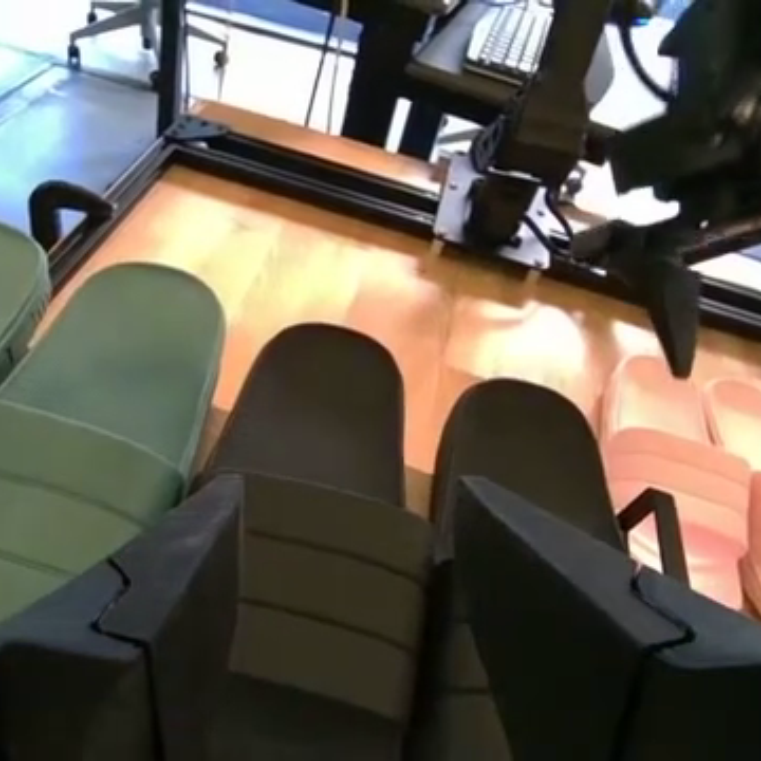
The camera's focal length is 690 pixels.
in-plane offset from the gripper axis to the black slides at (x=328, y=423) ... 0.4 cm to the right, 5.3 cm down
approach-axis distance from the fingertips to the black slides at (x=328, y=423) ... 16.1 cm
